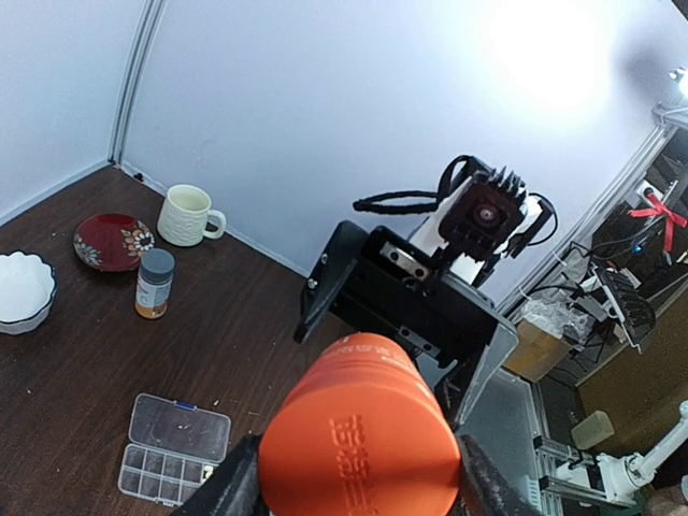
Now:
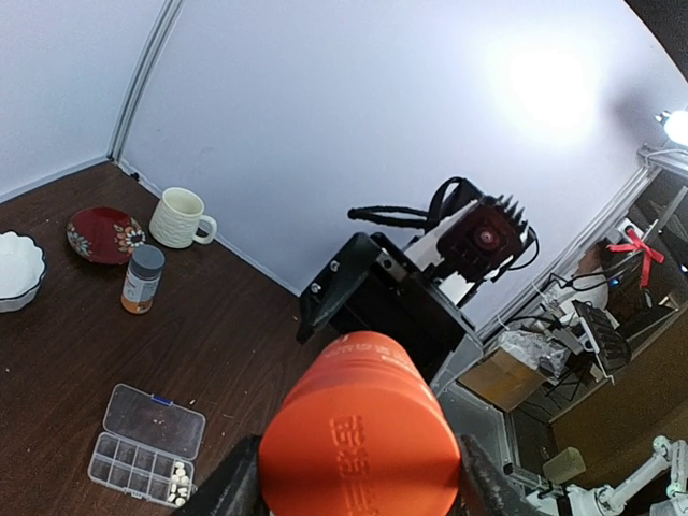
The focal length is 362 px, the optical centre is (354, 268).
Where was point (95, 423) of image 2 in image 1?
[120, 435]
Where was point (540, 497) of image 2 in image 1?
[570, 468]
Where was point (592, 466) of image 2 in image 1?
[620, 429]
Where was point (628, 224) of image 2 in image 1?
[647, 186]
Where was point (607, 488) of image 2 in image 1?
[637, 456]
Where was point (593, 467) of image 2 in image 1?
[622, 430]
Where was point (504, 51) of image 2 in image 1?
[506, 14]
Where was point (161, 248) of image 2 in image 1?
[171, 249]
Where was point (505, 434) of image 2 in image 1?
[533, 406]
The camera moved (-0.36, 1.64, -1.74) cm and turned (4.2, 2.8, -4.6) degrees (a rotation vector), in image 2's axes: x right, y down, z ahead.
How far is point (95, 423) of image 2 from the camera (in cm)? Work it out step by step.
Same point in image 1: (120, 435)
Lens distortion: too large to triangulate
Estimated depth ≈ 35.0 cm
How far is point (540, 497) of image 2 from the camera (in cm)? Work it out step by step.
Same point in image 1: (570, 468)
Lens distortion: too large to triangulate
Estimated depth ≈ 71.5 cm
